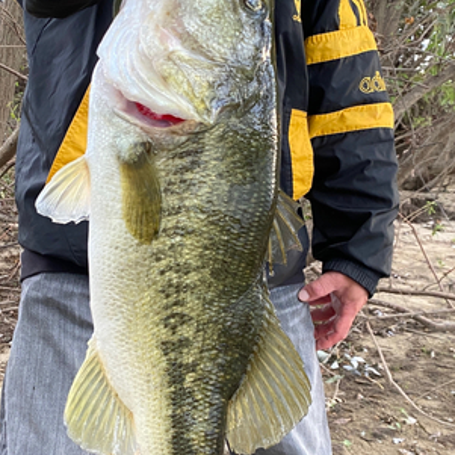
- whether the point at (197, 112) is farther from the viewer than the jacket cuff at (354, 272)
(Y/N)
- N
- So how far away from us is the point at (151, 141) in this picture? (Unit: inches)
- It's about 33.9 inches away.
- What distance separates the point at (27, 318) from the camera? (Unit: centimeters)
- Approximately 107.9 centimeters.
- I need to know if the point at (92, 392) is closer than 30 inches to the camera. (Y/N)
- N
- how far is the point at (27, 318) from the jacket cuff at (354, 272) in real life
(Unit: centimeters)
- Around 48.1 centimeters.
